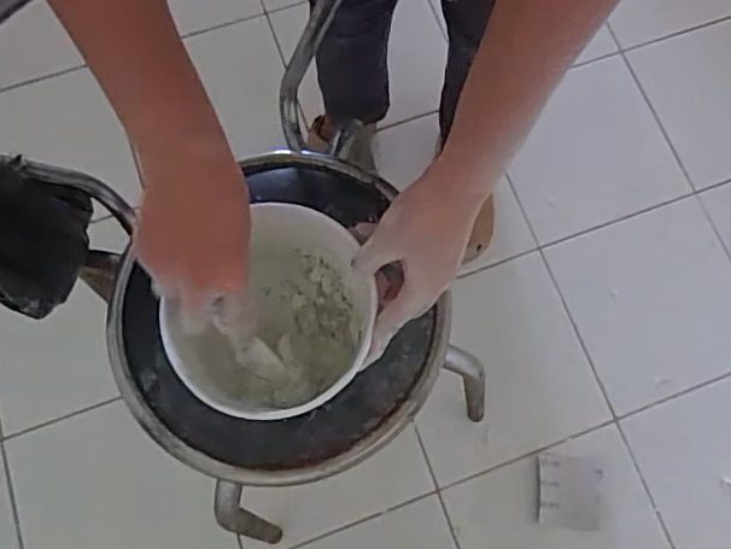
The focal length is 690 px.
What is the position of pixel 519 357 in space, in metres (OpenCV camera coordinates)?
(0.259, 0.139, 1.147)

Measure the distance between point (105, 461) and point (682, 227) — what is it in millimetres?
1067

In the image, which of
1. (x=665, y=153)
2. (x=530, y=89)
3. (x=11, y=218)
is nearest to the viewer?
(x=530, y=89)

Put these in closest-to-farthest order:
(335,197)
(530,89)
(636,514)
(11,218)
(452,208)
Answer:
(530,89) < (452,208) < (11,218) < (335,197) < (636,514)

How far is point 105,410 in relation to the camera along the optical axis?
45.32 inches

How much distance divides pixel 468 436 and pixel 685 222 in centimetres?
56.3

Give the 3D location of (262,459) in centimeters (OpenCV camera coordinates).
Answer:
(-9.4, 16.9, 64.5)

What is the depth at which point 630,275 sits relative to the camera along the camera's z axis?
1.186m

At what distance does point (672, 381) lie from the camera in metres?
1.145

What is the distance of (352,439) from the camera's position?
2.129 feet

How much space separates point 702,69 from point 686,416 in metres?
0.734

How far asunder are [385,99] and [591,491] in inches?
28.09

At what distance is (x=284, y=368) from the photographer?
0.587 m

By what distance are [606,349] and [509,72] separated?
32.81 inches

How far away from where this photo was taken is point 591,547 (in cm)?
105.9

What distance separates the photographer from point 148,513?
1.114m

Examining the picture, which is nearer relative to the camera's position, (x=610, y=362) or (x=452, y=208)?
(x=452, y=208)

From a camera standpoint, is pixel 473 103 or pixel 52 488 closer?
pixel 473 103

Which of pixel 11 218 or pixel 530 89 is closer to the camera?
pixel 530 89

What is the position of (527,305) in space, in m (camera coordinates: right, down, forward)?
(0.281, 0.054, 1.173)

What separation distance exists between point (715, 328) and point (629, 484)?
31.8 centimetres

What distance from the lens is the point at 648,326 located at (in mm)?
1174

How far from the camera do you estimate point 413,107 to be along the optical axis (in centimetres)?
116.1
